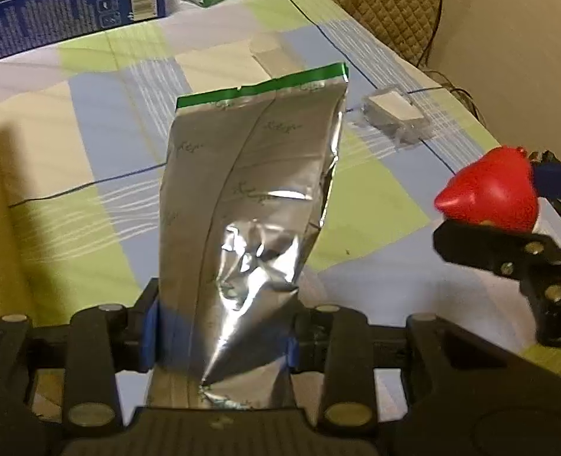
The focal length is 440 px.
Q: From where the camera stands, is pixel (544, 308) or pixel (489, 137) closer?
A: pixel (544, 308)
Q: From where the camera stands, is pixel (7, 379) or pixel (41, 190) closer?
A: pixel (7, 379)
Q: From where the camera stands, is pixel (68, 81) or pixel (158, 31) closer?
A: pixel (68, 81)
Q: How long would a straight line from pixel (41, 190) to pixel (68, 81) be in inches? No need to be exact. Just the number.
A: 7
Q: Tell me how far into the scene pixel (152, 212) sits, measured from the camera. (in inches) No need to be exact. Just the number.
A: 16
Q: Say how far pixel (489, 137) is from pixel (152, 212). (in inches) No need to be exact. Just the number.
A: 17
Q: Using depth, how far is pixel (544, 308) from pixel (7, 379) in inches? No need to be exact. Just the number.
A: 5
